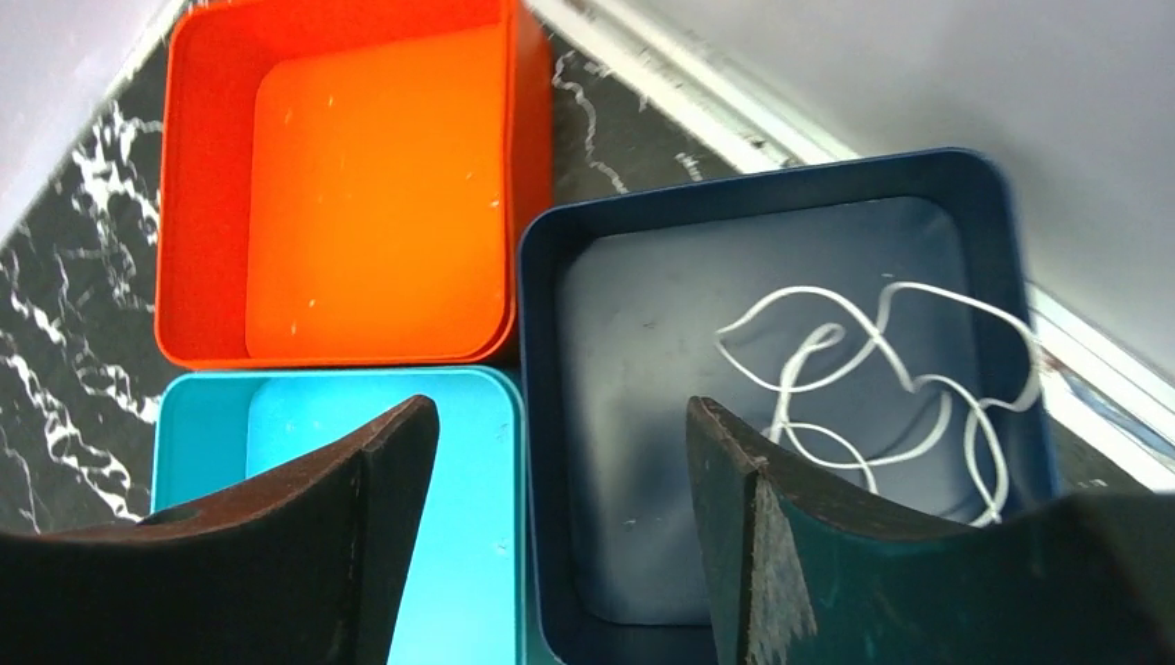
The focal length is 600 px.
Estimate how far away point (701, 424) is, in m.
0.127
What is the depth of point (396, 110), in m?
0.331
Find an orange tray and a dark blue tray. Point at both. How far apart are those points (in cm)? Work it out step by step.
Orange tray: pixel (356, 117), depth: about 33.7 cm
Dark blue tray: pixel (646, 266), depth: about 29.0 cm
Gap across the image: about 18.3 cm
Depth gap = 33.7 - 29.0 = 4.7 cm
Distance = sqrt(gap across the image^2 + depth gap^2) = sqrt(18.3^2 + 4.7^2) = 18.9 cm
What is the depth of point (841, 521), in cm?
6.9
